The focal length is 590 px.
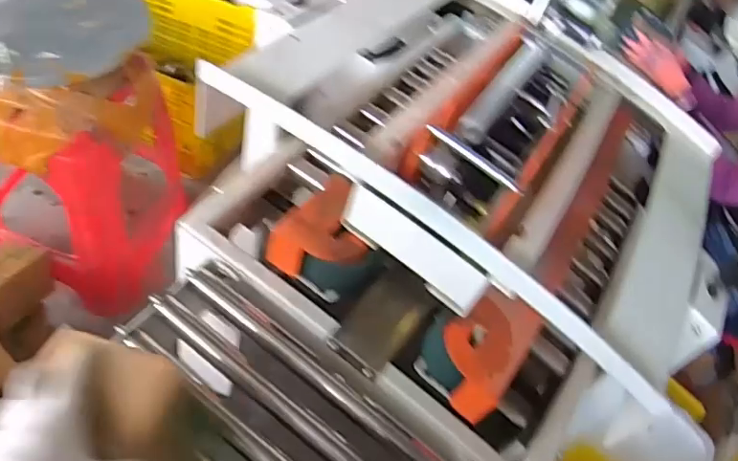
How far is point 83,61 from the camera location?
80.5 centimetres

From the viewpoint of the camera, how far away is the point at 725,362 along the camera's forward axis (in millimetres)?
1694

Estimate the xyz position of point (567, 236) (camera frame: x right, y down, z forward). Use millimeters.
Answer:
(286, 0, 804)

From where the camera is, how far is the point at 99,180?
0.97 meters

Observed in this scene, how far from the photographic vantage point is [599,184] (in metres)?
0.86

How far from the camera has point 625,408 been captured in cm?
56.7

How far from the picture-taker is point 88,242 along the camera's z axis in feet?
3.35

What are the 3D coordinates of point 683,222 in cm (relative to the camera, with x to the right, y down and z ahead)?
(38.8, -2.6, 64.0)

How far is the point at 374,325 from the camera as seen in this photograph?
0.68 metres

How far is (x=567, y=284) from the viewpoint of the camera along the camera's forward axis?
30.98 inches

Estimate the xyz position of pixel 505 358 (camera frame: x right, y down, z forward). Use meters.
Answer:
(0.148, 0.126, 0.598)

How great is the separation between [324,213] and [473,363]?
0.760 ft

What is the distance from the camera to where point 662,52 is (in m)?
1.12
